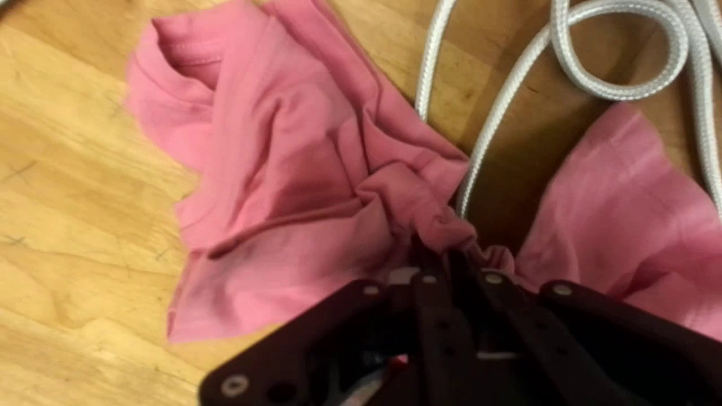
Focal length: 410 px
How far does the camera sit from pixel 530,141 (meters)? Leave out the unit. 0.179
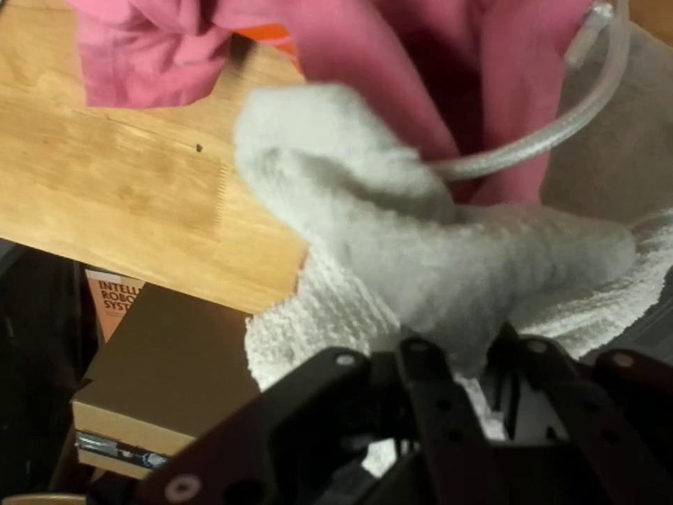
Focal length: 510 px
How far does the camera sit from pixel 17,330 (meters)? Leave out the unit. 1.344
